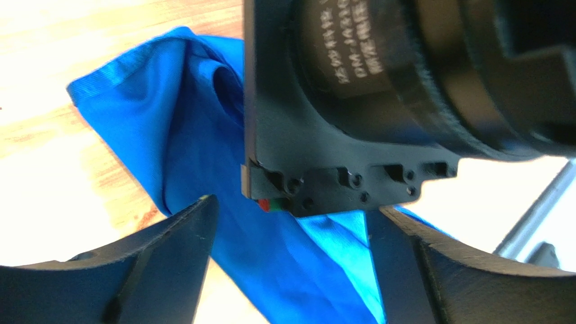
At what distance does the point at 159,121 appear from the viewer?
0.502 ft

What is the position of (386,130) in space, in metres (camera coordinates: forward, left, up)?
(0.065, -0.021, 0.008)

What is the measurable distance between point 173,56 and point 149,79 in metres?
0.018

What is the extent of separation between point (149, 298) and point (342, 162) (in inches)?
2.55

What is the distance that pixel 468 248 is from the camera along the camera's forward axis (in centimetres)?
8.4

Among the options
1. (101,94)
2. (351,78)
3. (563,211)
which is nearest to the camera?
(351,78)

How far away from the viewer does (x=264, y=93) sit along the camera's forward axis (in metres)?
0.072

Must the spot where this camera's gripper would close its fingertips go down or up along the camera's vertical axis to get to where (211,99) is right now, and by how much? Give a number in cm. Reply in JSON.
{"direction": "up", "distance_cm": 5.5}

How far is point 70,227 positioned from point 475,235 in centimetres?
33.6

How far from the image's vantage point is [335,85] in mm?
66

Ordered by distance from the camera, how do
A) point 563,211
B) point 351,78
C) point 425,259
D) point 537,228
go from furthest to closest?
point 563,211 > point 537,228 > point 425,259 > point 351,78

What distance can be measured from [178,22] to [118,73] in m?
0.045

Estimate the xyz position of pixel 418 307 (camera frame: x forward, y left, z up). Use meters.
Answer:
(0.085, -0.037, -0.042)

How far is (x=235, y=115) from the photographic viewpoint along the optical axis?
0.169 m

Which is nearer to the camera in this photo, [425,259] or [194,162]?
[425,259]

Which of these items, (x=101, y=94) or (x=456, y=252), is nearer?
(x=456, y=252)

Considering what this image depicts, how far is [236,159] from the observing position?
17.4 centimetres

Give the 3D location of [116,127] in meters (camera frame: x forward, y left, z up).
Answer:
(0.145, 0.088, 0.019)

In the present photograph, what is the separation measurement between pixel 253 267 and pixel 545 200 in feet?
1.307

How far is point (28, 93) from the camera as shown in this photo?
0.133m

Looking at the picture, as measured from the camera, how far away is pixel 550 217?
1.229 feet

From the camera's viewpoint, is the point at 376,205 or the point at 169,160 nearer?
the point at 376,205

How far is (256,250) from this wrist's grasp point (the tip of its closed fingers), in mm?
54

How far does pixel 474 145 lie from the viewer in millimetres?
51

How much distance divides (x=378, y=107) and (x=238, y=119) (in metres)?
0.121

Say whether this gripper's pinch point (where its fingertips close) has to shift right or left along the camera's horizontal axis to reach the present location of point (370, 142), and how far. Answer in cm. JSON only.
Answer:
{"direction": "right", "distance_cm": 2.3}

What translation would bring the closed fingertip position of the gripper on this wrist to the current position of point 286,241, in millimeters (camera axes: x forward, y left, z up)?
(43, 3, -32)
